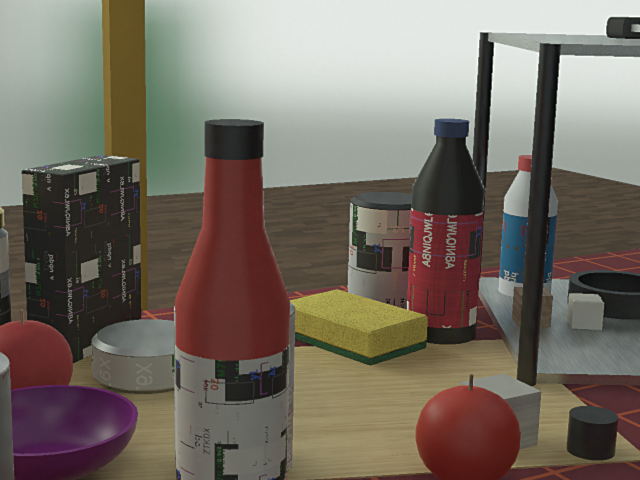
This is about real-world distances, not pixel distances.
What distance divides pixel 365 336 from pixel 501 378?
16.1cm

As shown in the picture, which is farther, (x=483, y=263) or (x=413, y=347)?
(x=483, y=263)

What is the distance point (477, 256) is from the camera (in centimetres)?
92.7

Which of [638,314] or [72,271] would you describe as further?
[638,314]

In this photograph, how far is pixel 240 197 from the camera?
1.735 feet

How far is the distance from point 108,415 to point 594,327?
0.46m

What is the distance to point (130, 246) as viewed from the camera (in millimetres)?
910

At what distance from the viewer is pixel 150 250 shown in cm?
439.3

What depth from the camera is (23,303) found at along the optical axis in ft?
11.79

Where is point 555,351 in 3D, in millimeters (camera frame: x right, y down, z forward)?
(198, 94, 892)

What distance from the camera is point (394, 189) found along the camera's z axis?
598.8cm

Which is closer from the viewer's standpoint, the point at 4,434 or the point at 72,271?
the point at 4,434

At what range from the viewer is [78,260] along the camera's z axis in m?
0.85

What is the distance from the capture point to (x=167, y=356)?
79.1 cm

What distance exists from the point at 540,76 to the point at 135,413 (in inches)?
14.93

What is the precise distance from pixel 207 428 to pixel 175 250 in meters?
3.90

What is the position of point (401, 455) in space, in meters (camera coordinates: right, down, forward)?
(0.054, 0.142, 0.699)

